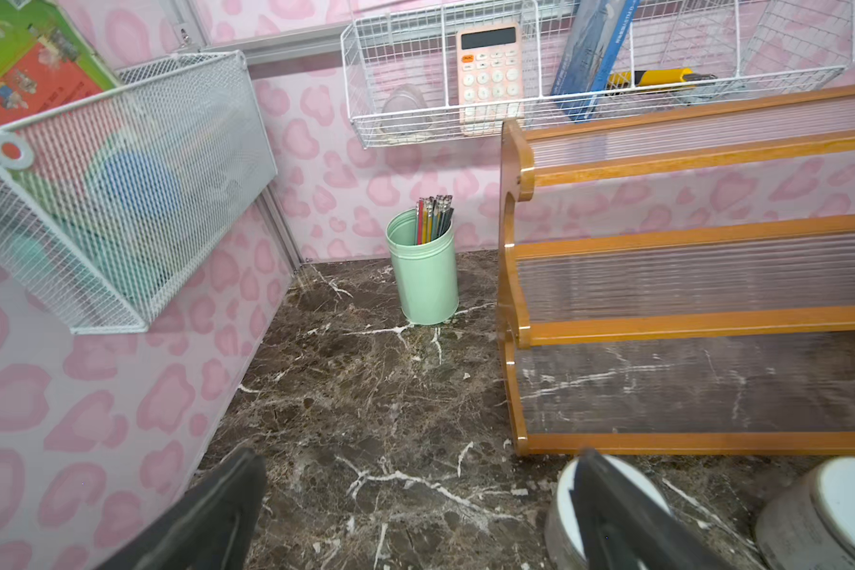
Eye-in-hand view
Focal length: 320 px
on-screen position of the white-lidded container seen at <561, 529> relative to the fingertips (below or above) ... below
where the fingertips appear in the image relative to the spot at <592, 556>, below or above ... above
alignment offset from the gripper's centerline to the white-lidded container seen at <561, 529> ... 11.5 cm to the right; 18.9 cm down
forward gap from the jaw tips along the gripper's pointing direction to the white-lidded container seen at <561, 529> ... 8.1 cm
